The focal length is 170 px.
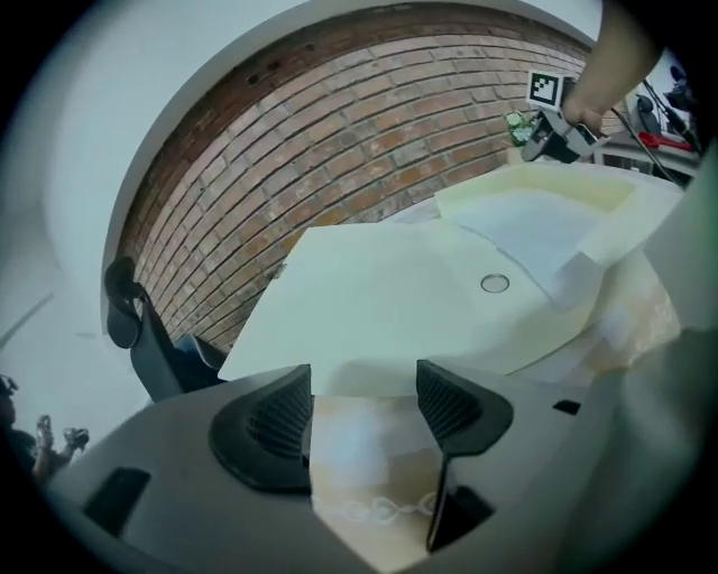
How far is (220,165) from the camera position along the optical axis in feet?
1.246

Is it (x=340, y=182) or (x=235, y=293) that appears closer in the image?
(x=340, y=182)

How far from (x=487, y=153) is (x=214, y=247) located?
1.024 meters

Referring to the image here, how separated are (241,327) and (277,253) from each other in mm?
441

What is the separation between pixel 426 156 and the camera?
42.7 cm

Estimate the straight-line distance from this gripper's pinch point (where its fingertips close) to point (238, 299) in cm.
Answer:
72.7

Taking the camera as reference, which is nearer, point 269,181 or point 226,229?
point 269,181

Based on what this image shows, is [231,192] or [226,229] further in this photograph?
[226,229]

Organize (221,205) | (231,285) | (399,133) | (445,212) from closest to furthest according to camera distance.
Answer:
(445,212), (399,133), (221,205), (231,285)

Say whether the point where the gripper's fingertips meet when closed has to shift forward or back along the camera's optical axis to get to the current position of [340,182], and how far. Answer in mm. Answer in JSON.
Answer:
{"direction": "forward", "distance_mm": 344}

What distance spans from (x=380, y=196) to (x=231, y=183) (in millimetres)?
480

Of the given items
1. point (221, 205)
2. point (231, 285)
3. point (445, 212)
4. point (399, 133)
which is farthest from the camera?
point (231, 285)

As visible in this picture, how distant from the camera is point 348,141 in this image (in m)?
0.399

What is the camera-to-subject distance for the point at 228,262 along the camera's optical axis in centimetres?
53.9

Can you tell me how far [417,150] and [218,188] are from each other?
64.4 cm

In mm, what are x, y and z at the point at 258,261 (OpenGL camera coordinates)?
(-366, 80, -550)

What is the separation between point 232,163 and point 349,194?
39.0 cm

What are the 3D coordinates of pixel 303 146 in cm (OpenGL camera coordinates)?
(-16.5, 39.6, -39.4)

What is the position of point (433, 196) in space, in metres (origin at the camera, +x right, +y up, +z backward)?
(0.233, 0.281, -0.486)

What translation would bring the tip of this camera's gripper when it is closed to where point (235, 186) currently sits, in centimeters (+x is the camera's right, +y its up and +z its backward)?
(-40.8, 36.3, -31.2)

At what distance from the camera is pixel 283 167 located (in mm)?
417

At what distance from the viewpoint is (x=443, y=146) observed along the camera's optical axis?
40.9cm

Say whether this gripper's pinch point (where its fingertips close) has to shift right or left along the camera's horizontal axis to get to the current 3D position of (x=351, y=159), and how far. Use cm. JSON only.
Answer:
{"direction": "left", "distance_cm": 3.5}

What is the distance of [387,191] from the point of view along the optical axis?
476 millimetres

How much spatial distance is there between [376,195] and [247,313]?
694 millimetres

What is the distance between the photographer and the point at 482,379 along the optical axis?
2.25 inches

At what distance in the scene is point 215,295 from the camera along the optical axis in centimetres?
59.8
